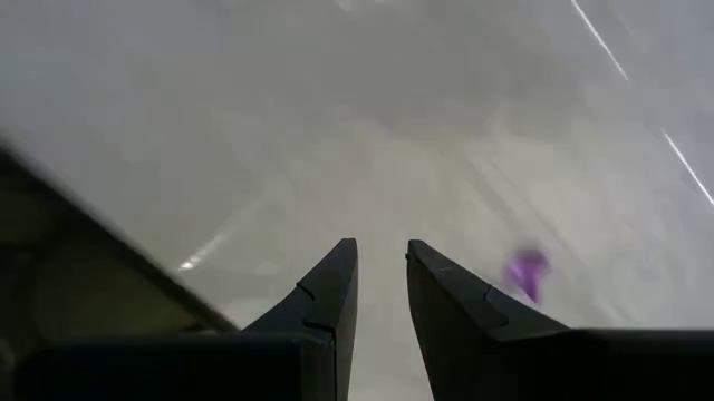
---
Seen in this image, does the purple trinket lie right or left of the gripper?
right
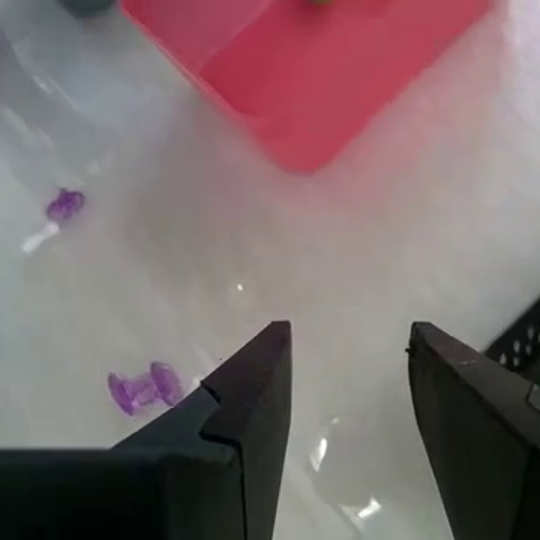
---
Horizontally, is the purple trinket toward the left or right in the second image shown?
left
